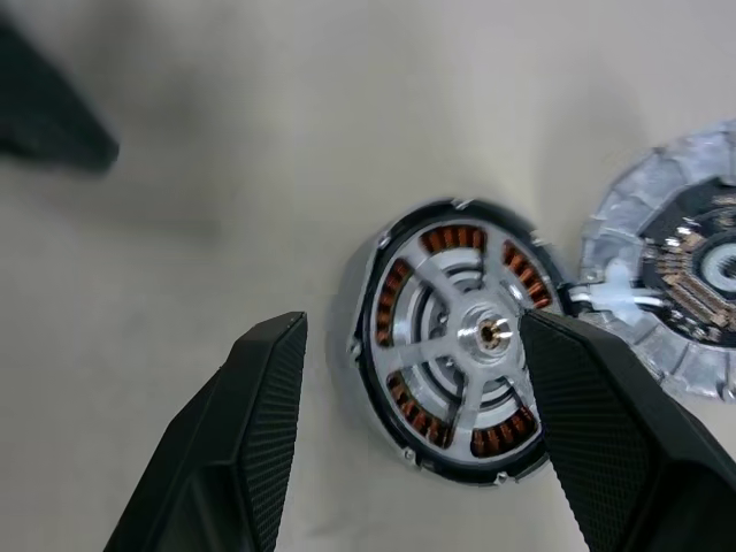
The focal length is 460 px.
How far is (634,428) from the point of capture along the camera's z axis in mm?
62

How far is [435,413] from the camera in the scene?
0.141 meters

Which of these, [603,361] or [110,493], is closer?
[603,361]

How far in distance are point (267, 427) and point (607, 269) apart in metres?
0.136

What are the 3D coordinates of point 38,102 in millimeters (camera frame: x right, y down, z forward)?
(-67, -36, 91)

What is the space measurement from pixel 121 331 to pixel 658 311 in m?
0.173

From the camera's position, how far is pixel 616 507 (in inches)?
2.59

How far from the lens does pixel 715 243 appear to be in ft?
0.479

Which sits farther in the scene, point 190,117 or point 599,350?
point 190,117

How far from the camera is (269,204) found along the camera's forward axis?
0.501ft

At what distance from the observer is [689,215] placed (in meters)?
0.146

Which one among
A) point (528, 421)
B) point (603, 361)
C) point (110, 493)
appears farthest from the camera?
point (528, 421)

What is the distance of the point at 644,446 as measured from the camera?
60mm

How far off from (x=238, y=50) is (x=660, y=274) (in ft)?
0.544

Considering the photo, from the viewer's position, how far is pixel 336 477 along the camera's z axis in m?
0.147

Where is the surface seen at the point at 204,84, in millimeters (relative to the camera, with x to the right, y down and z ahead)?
(-54, -65, 150)

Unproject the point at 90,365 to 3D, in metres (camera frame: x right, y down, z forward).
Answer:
(-0.075, 0.024, 0.123)

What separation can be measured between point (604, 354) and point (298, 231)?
106mm

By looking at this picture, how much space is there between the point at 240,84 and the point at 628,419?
15.0 centimetres

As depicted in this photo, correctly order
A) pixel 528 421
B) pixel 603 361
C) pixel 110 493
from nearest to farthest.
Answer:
pixel 603 361, pixel 110 493, pixel 528 421

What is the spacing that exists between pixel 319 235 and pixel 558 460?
0.104 meters

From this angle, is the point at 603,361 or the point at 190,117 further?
the point at 190,117

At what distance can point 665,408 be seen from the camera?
6.4cm
